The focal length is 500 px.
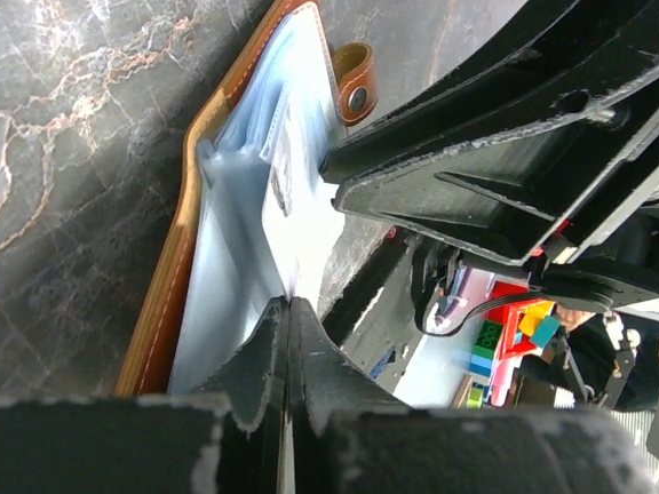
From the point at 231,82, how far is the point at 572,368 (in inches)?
58.45

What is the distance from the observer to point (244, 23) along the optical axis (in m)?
0.142

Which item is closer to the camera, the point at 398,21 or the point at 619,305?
the point at 398,21

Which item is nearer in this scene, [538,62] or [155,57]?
[155,57]

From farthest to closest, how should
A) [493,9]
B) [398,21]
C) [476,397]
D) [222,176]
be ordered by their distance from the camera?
[476,397], [493,9], [398,21], [222,176]

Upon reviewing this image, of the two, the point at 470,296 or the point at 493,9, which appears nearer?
the point at 493,9

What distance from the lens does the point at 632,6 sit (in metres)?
0.167

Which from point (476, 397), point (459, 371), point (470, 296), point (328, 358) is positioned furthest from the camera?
point (476, 397)

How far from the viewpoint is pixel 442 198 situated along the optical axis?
18.3cm

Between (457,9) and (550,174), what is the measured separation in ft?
0.591

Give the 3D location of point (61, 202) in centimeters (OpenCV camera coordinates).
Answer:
(-5.7, -0.9, 10.2)

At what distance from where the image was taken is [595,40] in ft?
0.586

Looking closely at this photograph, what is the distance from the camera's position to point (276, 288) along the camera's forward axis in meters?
0.142

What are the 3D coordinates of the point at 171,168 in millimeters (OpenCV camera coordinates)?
(-42, -21, 129)

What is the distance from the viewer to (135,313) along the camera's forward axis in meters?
0.129

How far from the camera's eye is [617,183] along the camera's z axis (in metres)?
0.185

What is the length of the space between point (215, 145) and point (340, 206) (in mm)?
57

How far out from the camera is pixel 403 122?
18.3cm

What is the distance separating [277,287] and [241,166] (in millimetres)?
37

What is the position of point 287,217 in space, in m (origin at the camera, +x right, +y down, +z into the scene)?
(-0.013, -0.009, 0.148)

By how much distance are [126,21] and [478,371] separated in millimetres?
756

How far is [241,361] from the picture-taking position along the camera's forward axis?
94 mm

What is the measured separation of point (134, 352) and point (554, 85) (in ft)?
0.494
